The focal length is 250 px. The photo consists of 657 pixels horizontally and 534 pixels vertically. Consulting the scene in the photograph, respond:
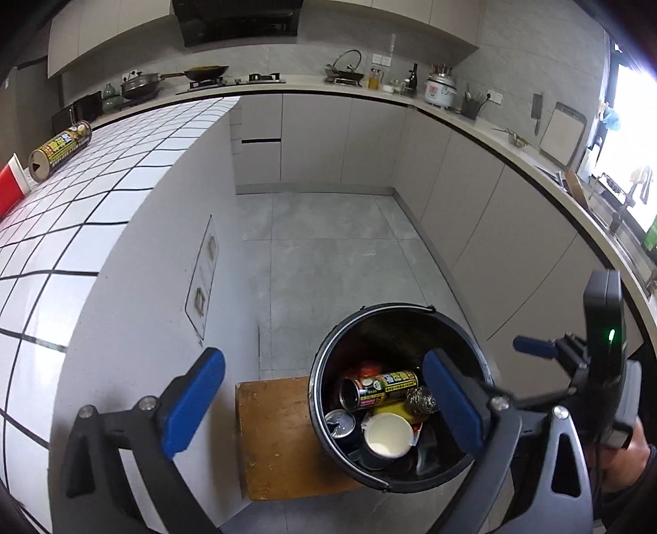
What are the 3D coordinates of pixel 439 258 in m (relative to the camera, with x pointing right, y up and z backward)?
(0.681, 0.126, -1.343)

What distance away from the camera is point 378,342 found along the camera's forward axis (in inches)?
14.98

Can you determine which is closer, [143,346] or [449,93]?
[143,346]

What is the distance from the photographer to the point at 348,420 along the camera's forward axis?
1.142 feet

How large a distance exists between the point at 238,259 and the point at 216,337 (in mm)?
290

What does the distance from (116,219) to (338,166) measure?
1718mm

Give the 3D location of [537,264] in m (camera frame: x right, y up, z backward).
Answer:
(0.791, 0.059, -0.666)

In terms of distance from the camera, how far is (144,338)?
0.450ft

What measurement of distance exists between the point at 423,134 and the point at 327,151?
0.642 meters

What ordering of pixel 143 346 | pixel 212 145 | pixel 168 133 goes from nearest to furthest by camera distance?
pixel 143 346, pixel 168 133, pixel 212 145

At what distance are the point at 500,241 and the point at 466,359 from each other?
825 mm

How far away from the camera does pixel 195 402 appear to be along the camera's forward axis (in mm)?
76

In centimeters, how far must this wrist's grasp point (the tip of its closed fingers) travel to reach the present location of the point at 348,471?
16.9

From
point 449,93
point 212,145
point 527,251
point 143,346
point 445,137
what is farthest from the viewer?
point 449,93

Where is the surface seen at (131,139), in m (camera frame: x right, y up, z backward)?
(-0.279, 0.208, -0.245)

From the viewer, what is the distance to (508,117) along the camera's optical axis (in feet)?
3.443

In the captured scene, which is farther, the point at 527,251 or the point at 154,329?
the point at 527,251

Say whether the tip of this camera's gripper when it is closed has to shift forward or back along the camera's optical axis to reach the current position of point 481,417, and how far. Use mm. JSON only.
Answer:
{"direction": "back", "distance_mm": 72}

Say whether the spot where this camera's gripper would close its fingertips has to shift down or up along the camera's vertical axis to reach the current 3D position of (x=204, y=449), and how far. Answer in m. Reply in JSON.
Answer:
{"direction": "down", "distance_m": 0.159}

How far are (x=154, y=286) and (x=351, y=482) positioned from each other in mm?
461

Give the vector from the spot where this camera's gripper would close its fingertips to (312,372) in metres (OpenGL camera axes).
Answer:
(-0.009, -0.066, -0.135)

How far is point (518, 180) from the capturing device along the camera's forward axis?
2.265ft

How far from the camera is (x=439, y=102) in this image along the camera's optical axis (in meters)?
1.313

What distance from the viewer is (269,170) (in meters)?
1.594

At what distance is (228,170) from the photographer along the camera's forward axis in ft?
1.532

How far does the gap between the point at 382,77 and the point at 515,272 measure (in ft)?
5.434
